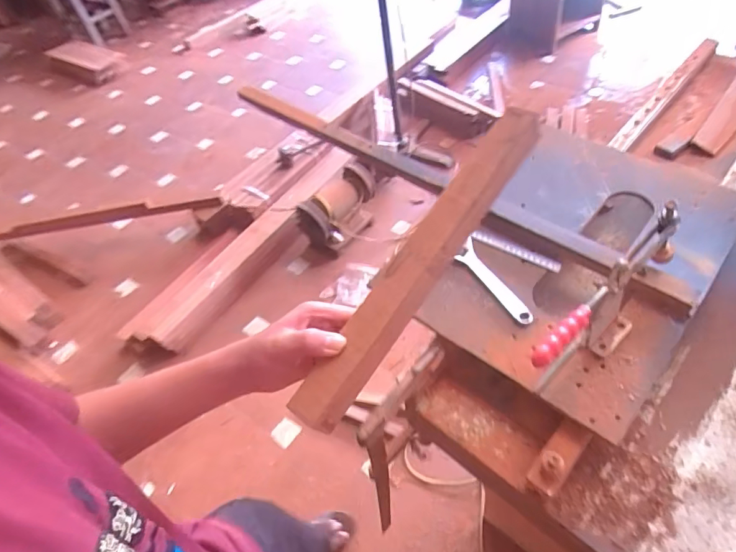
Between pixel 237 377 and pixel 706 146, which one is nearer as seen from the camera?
pixel 237 377

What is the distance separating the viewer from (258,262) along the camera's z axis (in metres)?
1.92

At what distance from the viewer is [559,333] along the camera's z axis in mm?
496

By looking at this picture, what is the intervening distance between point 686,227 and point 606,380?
1.010ft

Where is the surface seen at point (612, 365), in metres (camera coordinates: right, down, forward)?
(0.307, 0.113, 0.566)

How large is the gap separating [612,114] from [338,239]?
5.354ft

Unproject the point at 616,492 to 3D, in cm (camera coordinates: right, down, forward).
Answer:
(29.0, 25.4, 52.7)

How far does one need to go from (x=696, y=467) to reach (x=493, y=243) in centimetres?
39.5

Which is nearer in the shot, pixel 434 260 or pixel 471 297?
pixel 434 260

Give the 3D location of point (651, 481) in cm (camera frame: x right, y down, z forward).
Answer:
(33.4, 24.3, 52.7)

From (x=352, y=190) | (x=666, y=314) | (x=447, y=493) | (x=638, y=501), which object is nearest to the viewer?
(x=638, y=501)

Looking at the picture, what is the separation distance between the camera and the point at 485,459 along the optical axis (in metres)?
0.58

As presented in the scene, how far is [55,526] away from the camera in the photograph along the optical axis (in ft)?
0.76

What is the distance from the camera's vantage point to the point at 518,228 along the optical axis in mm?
722

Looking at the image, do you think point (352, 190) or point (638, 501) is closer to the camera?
point (638, 501)

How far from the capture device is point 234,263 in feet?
6.21

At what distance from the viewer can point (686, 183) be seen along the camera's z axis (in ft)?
2.45

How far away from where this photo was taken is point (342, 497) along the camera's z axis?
4.324 ft

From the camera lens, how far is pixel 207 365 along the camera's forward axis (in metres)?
0.42

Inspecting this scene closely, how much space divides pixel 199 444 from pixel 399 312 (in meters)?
1.36

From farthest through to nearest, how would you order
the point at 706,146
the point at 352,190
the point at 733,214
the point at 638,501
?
the point at 352,190, the point at 706,146, the point at 733,214, the point at 638,501

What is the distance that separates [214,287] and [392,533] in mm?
1101

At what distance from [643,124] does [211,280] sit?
1.52 metres
